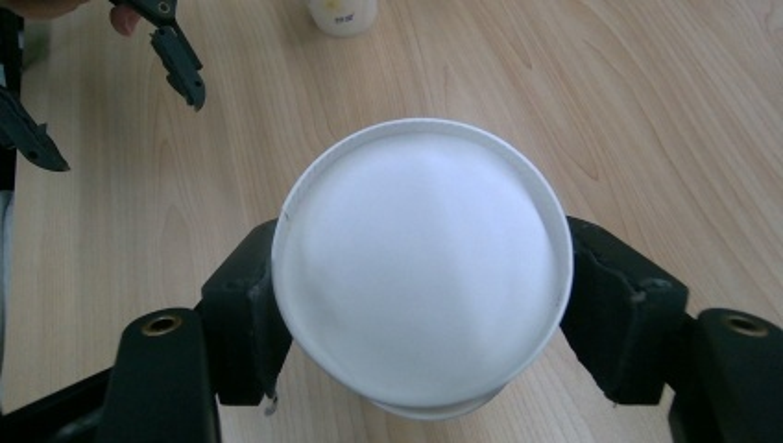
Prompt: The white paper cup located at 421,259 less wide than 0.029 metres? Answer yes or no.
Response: No

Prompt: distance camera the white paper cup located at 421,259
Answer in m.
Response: Around 0.079 metres

